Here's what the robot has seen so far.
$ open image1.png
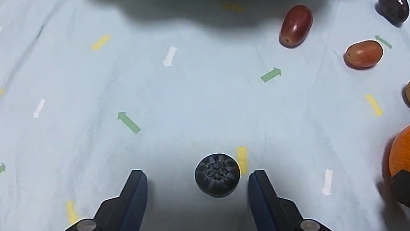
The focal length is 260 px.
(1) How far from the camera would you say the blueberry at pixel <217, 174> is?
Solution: I'd estimate 12.5 centimetres.
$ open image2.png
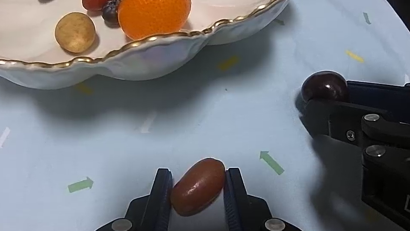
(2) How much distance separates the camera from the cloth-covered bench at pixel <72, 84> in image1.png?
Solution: Around 16.1 centimetres.
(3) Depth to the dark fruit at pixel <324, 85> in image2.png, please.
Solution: The camera is 12.8 centimetres from the dark fruit at pixel <324, 85> in image2.png.
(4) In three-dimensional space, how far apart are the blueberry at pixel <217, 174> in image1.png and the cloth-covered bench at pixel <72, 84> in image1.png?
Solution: I'd say 11.0 centimetres.
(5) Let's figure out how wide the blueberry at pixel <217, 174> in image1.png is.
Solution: Something like 2.2 centimetres.
